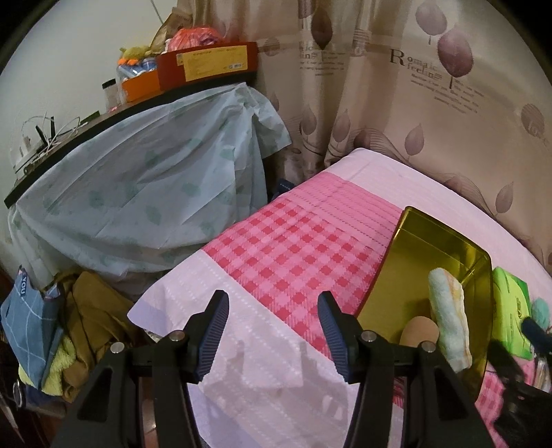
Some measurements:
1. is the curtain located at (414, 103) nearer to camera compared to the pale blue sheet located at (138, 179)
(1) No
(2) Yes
2
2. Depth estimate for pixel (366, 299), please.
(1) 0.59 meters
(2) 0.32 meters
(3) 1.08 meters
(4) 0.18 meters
4
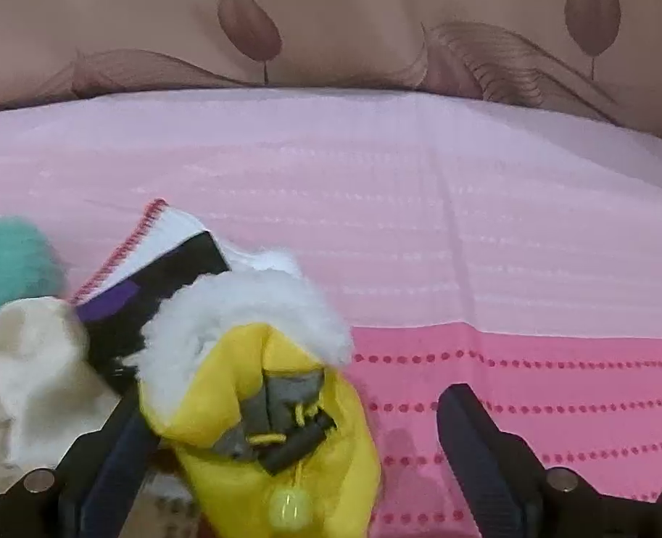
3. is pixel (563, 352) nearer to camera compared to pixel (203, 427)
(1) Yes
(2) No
2
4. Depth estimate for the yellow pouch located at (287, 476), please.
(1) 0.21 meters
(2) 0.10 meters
2
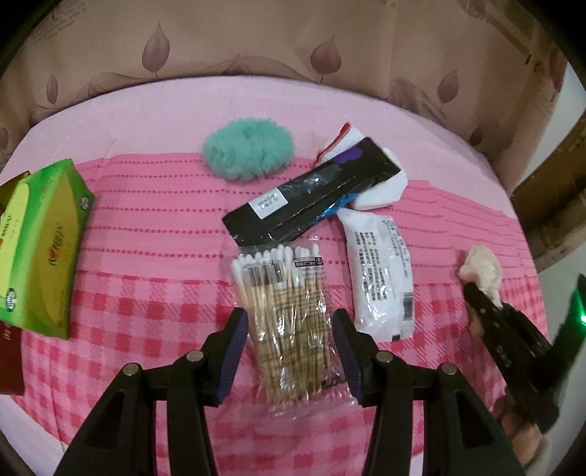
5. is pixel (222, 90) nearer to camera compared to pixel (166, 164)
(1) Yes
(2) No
2
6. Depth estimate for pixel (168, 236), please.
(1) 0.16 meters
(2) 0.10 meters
1
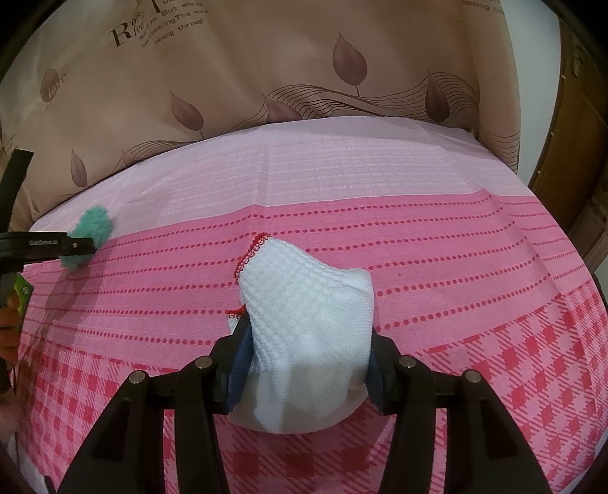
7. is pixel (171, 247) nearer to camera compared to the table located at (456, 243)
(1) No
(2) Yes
1
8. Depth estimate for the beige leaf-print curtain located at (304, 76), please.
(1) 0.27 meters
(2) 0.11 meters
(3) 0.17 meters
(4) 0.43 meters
1
